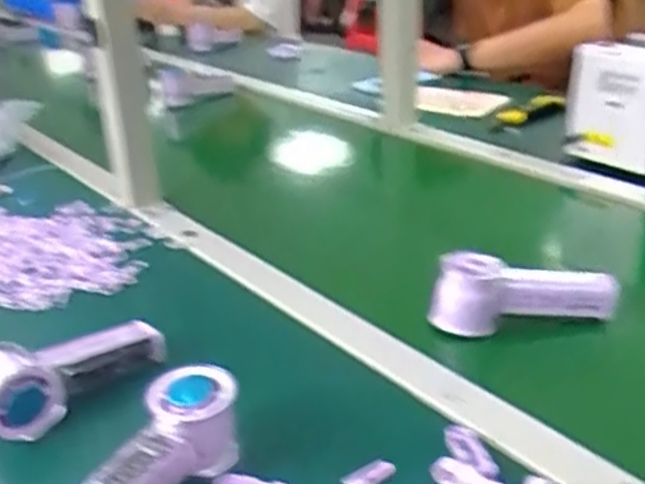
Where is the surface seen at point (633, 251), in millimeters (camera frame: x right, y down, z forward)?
(387, 12, 974)

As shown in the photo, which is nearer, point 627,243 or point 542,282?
point 542,282

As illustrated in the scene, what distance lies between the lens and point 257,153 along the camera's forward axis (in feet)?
5.510

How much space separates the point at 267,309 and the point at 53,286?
0.222 metres

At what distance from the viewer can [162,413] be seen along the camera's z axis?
494 millimetres

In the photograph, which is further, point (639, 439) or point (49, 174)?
point (49, 174)

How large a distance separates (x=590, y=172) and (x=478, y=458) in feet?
1.748

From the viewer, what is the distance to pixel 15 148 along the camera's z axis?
1.111m

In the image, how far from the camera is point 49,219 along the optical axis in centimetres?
87.8

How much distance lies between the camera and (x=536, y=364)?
26.67 inches

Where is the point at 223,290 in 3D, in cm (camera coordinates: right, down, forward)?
(-9.5, 4.7, 73.4)

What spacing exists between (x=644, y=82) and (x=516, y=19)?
59.1 cm

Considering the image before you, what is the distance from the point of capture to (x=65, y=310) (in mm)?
721

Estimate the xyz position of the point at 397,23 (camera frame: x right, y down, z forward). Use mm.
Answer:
(106, -309, 1108)

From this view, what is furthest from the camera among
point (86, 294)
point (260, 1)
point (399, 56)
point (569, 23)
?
point (260, 1)

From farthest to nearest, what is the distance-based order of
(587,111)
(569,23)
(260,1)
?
(260,1) → (569,23) → (587,111)

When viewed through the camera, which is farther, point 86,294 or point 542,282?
point 86,294

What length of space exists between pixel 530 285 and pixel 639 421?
6.32 inches

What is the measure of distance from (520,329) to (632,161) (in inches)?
14.91

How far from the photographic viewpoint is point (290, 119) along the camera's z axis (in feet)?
4.979

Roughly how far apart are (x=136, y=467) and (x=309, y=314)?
27.3 cm

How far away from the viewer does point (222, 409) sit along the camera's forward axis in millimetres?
504

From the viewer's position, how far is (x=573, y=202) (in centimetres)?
96.2
